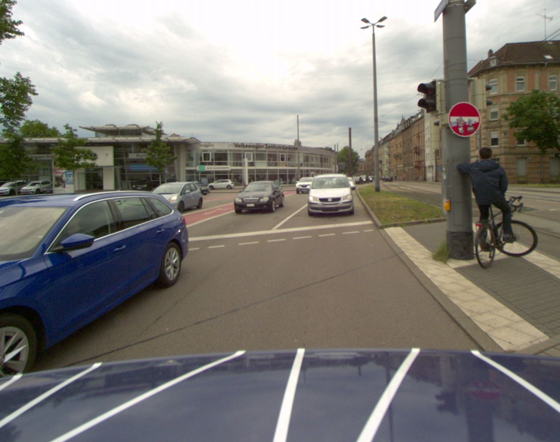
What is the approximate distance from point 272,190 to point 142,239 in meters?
11.5

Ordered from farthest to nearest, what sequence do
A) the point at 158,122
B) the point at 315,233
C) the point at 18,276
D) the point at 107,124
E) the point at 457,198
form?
1. the point at 107,124
2. the point at 158,122
3. the point at 457,198
4. the point at 315,233
5. the point at 18,276

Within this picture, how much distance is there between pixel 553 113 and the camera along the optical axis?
32721 mm

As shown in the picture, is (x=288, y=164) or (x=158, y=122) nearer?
(x=158, y=122)

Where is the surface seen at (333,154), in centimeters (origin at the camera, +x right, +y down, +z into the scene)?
(1258, -1534, 7636)

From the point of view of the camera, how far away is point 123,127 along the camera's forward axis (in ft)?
180

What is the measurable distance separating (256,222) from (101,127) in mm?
52039

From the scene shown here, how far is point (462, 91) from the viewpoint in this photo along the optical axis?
4980cm

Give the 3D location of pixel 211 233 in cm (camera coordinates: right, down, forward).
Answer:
(-212, 33, 1091)

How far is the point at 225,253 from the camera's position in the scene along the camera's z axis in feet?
26.0

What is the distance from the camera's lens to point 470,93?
46925 mm

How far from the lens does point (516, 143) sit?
4076cm

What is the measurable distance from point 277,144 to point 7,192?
37238 mm

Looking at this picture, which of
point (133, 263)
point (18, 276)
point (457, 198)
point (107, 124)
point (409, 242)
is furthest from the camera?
point (107, 124)

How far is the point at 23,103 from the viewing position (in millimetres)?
25908

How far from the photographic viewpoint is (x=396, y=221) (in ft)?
35.1

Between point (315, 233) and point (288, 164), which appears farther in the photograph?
point (288, 164)

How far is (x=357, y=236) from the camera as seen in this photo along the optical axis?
8943mm

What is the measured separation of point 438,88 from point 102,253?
5420mm

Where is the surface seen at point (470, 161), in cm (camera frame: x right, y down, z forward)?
(2925, -908, 4949)

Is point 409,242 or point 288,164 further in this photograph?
point 288,164

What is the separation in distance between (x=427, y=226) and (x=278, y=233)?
444 cm

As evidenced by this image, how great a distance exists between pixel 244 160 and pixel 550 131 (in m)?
39.5
